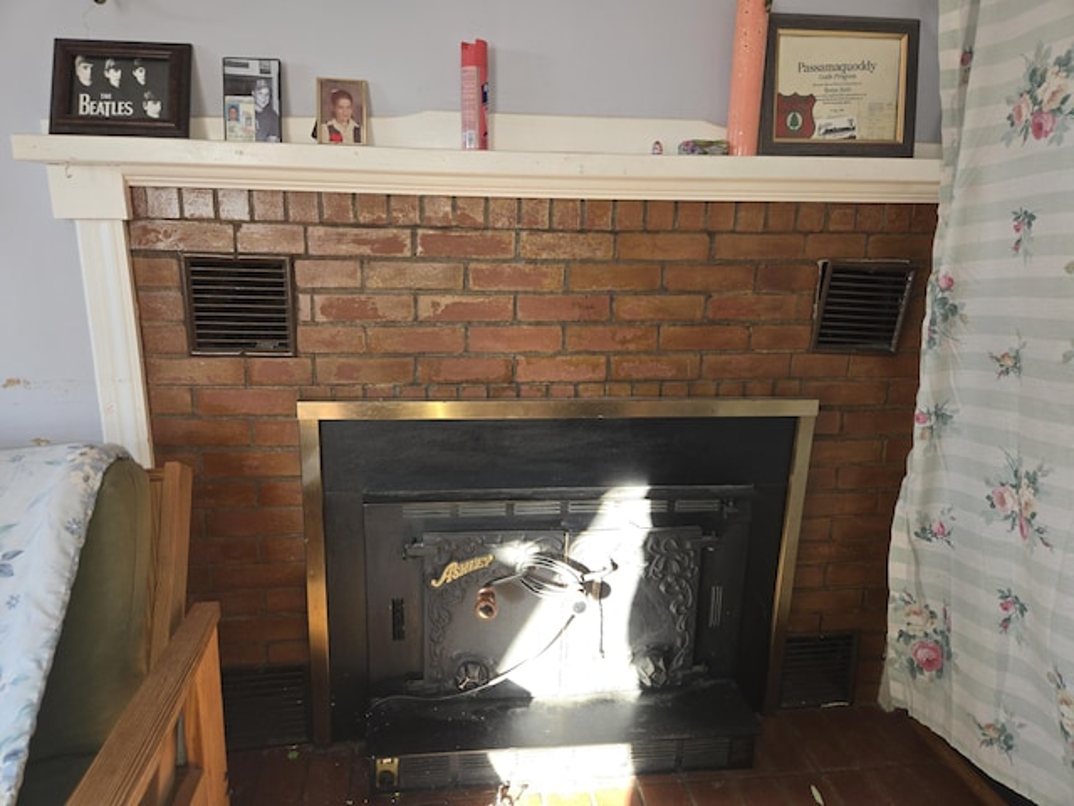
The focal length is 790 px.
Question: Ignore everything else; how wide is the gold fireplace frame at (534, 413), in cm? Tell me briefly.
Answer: About 111 centimetres.

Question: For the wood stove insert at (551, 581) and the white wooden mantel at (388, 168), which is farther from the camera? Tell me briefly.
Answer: The wood stove insert.

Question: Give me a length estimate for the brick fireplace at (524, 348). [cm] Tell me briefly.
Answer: Somewhere around 165 centimetres.

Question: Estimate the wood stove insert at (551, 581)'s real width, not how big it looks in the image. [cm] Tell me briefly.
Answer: That'd be about 111 centimetres.

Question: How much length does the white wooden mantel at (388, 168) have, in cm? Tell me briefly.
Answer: It comes to about 170 centimetres.

